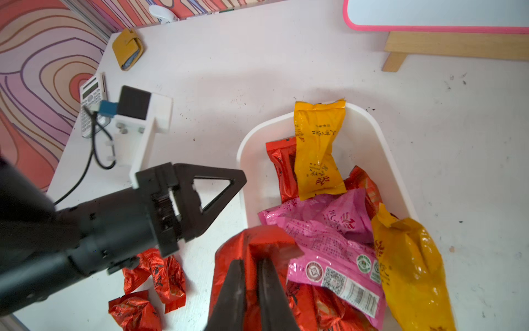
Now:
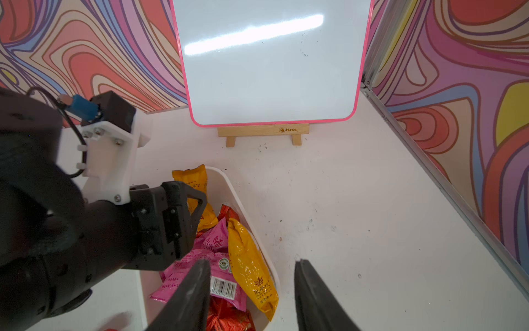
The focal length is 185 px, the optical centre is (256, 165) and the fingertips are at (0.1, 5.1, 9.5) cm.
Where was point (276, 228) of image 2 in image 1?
[448, 230]
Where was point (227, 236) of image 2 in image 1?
[362, 218]
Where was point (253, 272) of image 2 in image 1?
[430, 315]
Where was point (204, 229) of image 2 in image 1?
[324, 195]
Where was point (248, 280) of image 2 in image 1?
[419, 323]
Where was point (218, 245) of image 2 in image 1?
[348, 226]
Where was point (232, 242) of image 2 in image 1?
[409, 258]
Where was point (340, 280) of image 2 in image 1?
out of view
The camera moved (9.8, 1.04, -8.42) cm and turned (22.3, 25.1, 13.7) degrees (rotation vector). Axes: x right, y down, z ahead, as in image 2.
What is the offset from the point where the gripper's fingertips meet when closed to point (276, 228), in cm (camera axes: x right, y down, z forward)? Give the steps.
In image 1: (448, 230)
Lens distortion: small
Corrected for the turn = (448, 230) rotated by (-22.3, -25.1, -13.7) degrees = (357, 255)
Parallax in x = 357 - 276 = 81 px
Pixels from centre = 357 - 256 = 101 px
Depth = (focal length * move right - pixels from centre * move ahead) / parallax = (185 * 9.8 - 101 * (-8.42)) / 81 = (1813 - (-850.42)) / 81 = 2663.42 / 81 = 32.9 cm
Right of the camera ~ 3.5 cm
Down from the camera ~ 10.5 cm
From the fingertips = (right, down, depth) - fingertips = (3.5, 10.5, 32.9) - (0.1, 5.1, 9.5) = (3.4, 5.4, 23.4) cm
Is that point where the fingertips would close? no
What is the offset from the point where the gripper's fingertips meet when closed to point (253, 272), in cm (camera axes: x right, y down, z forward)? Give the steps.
In image 1: (430, 315)
Lens distortion: small
Corrected for the turn = (430, 315) rotated by (-22.3, -25.1, -13.7) degrees = (387, 351)
Parallax in x = 387 - 253 = 134 px
Pixels from centre = 387 - 256 = 131 px
Depth = (focal length * move right - pixels from centre * move ahead) / parallax = (185 * 9.8 - 131 * (-8.42)) / 134 = (1813 - (-1103.02)) / 134 = 2916.02 / 134 = 21.8 cm
Right of the camera ~ -0.4 cm
Down from the camera ~ 11.8 cm
From the fingertips = (right, down, depth) - fingertips = (-0.4, 11.8, 21.8) - (0.1, 5.1, 9.5) = (-0.5, 6.7, 12.3) cm
Is that point where the fingertips would close? no
